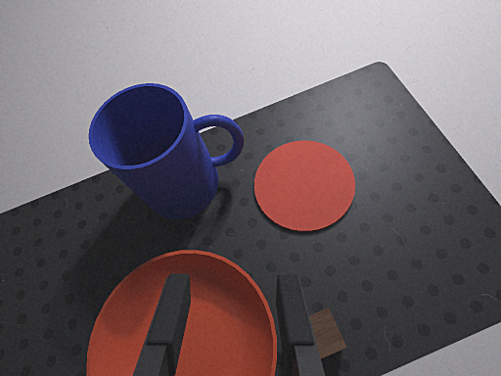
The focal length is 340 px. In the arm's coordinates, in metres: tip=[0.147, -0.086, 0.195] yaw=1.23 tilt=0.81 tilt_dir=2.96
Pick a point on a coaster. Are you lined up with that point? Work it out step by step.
Coaster: at (304, 186)
Where the gripper would land if lowered straight down: (264, 315)
Error right in the image ≈ 0.039 m
Error up in the image ≈ 0.122 m
Image right, in the arm's axes = (cos(yaw), sin(yaw)) = (cos(1.23), sin(1.23)) = (0.334, 0.942)
Image up, in the arm's axes = (-sin(yaw), cos(yaw)) = (-0.942, 0.334)
Move = error right × image right + error up × image up = 0.039 × (0.334, 0.942) + 0.122 × (-0.942, 0.334) = (-0.102, 0.077) m
Goal = tip + move = (0.147, -0.086) + (-0.102, 0.077) = (0.045, -0.009) m
Length of the move = √((-0.102)² + 0.077²) = 0.128 m
Lined up (within 0.02 m)? 0.128 ≥ 0.02, so no
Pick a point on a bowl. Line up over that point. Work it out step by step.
Bowl: at (213, 324)
Where the gripper would land if lowered straight down: (264, 315)
Error right in the image ≈ -0.047 m
Error up in the image ≈ -0.005 m
Image right, in the arm's axes = (cos(yaw), sin(yaw)) = (cos(1.23), sin(1.23)) = (0.334, 0.942)
Image up, in the arm's axes = (-sin(yaw), cos(yaw)) = (-0.942, 0.334)
Move = error right × image right + error up × image up = -0.047 × (0.334, 0.942) + (-0.005) × (-0.942, 0.334) = (-0.011, -0.046) m
Goal = tip + move = (0.147, -0.086) + (-0.011, -0.046) = (0.136, -0.132) m
Length of the move = √((-0.011)² + (-0.046)²) = 0.047 m
Lined up before the move (within 0.02 m)? 0.047 ≥ 0.02, so no
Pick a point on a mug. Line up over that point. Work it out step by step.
Mug: at (151, 132)
Where the gripper would land if lowered straight down: (264, 315)
Error right in the image ≈ -0.107 m
Error up in the image ≈ 0.168 m
Image right, in the arm's axes = (cos(yaw), sin(yaw)) = (cos(1.23), sin(1.23)) = (0.334, 0.942)
Image up, in the arm's axes = (-sin(yaw), cos(yaw)) = (-0.942, 0.334)
Move = error right × image right + error up × image up = -0.107 × (0.334, 0.942) + 0.168 × (-0.942, 0.334) = (-0.194, -0.045) m
Goal = tip + move = (0.147, -0.086) + (-0.194, -0.045) = (-0.047, -0.131) m
Length of the move = √((-0.194)² + (-0.045)²) = 0.199 m
Lined up before the move (within 0.02 m)? 0.199 ≥ 0.02, so no
